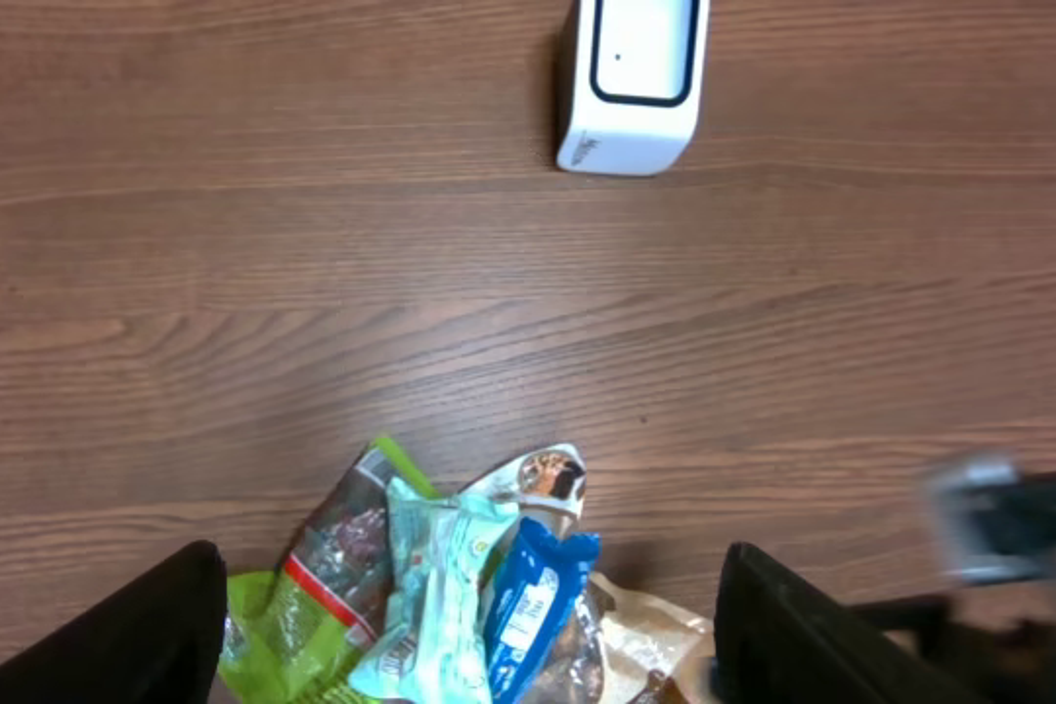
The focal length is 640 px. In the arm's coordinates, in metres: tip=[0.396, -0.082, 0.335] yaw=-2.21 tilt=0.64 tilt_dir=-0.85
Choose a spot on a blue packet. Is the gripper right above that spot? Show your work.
Blue packet: pixel (536, 585)
Going straight down, the gripper lands at: (380, 491)
Gap right in the image: about 0.084 m
Gap up in the image: about -0.048 m
Image right, in the arm's axes = (cos(yaw), sin(yaw)) = (cos(-2.21), sin(-2.21)) = (-0.597, -0.803)
Image up, in the arm's axes = (-sin(yaw), cos(yaw)) = (0.803, -0.597)
Move = gap right * image right + gap up * image up = 0.084 * (-0.597, -0.803) + (-0.048) * (0.803, -0.597) = (-0.089, -0.039) m
New position = tip + move = (0.396, -0.082) + (-0.089, -0.039) = (0.307, -0.121) m
Distance to move = sqrt((-0.089)^2 + (-0.039)^2) = 0.097 m
Lined up (within 0.02 m)? 0.097 >= 0.02, so no
